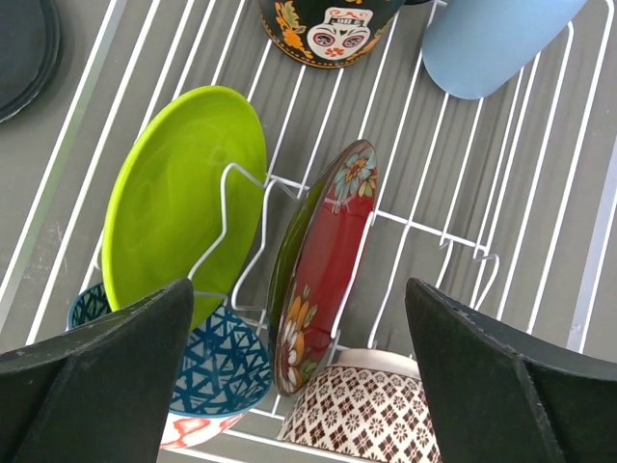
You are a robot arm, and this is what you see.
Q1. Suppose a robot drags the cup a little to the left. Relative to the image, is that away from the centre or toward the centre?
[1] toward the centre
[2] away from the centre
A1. 1

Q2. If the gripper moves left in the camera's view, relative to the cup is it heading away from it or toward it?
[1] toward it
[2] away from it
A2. 2

